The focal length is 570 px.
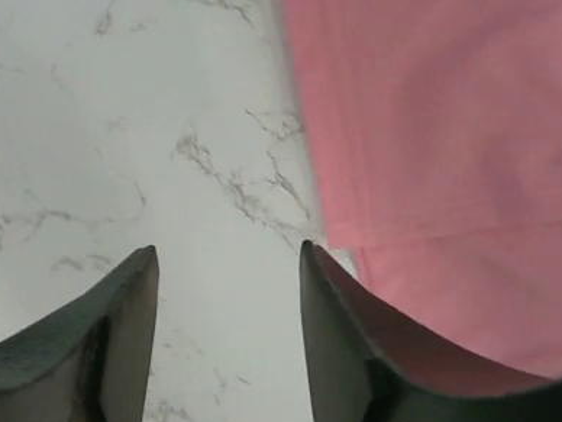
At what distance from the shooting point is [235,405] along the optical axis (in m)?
0.32

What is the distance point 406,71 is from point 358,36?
0.03 m

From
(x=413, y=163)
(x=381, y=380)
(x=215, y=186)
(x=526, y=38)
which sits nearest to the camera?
(x=381, y=380)

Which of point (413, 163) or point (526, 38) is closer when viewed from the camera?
point (526, 38)

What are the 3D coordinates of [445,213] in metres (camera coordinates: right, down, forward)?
(0.074, 0.001, 0.263)

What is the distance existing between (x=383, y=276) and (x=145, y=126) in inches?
5.43

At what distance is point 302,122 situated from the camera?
265mm

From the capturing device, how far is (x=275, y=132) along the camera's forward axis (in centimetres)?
26.8

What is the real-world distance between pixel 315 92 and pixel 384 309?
0.17 metres

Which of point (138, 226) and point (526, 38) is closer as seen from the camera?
point (526, 38)

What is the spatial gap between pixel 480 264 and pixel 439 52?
97mm

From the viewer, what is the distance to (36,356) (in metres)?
0.08

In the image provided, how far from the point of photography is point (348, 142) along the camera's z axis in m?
0.26

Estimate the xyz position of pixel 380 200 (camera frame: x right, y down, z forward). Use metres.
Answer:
(0.045, -0.005, 0.268)

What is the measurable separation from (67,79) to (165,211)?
8.5 cm

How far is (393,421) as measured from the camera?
68 mm

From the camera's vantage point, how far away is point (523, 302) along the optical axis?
26.8cm

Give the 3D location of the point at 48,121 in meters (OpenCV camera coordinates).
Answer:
(-0.124, -0.048, 0.291)

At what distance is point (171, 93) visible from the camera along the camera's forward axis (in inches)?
10.74

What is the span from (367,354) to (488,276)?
202 mm

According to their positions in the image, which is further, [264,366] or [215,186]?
[264,366]

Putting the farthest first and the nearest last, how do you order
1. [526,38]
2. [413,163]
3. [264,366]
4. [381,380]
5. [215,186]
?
[264,366] → [215,186] → [413,163] → [526,38] → [381,380]

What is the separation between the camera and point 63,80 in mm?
282
